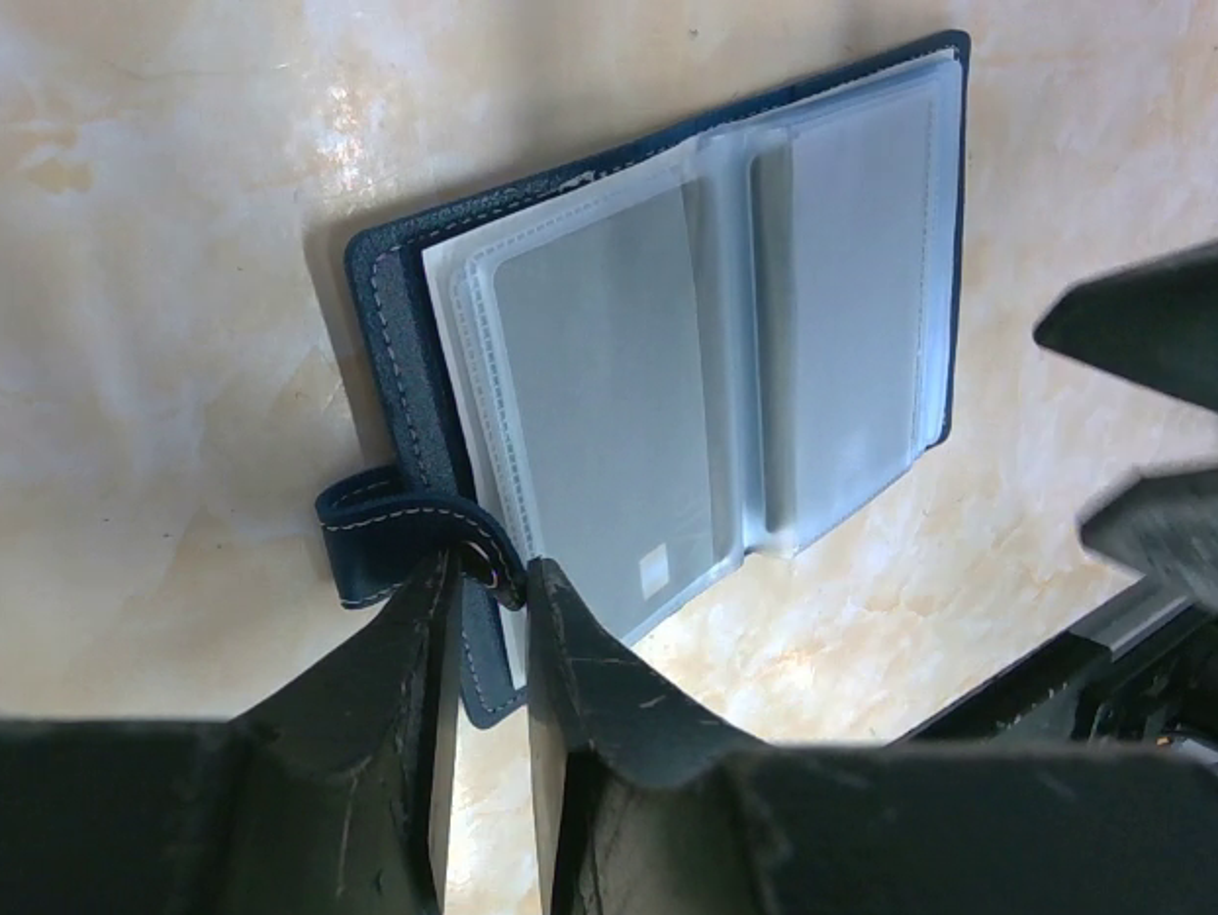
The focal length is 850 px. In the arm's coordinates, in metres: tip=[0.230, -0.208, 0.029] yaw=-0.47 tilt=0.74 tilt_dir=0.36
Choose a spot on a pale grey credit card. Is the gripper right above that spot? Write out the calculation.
Pale grey credit card: at (613, 392)
Going straight down, the gripper lands at: (487, 580)
Offset right in the picture ≈ 0.030 m
Offset up in the picture ≈ 0.029 m
Picture right, in the arm's axes = (cos(yaw), sin(yaw)) = (cos(-0.47), sin(-0.47)) = (0.892, -0.453)
Picture up, in the arm's axes = (-sin(yaw), cos(yaw)) = (0.453, 0.892)
Move = offset right * picture right + offset up * picture up = 0.030 * (0.892, -0.453) + 0.029 * (0.453, 0.892) = (0.040, 0.012) m
New position = tip + move = (0.230, -0.208) + (0.040, 0.012) = (0.270, -0.196) m
Length of the move = sqrt(0.040^2 + 0.012^2) = 0.042 m
Lined up (within 0.02 m)? 0.042 >= 0.02, so no
